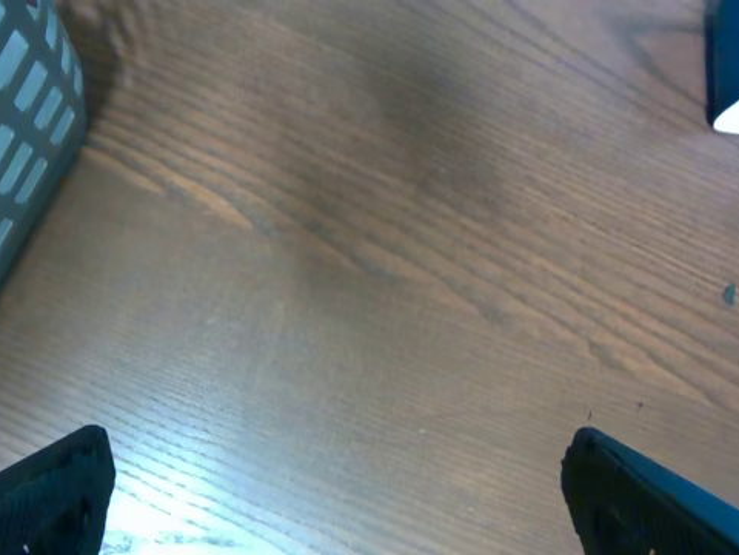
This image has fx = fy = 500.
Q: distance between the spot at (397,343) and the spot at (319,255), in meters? 0.08 m
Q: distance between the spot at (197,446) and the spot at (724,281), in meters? 0.39 m
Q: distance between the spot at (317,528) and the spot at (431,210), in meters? 0.22 m
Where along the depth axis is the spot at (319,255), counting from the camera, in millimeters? 330 mm
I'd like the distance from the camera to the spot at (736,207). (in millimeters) 392 mm
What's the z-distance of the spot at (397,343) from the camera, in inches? 13 in
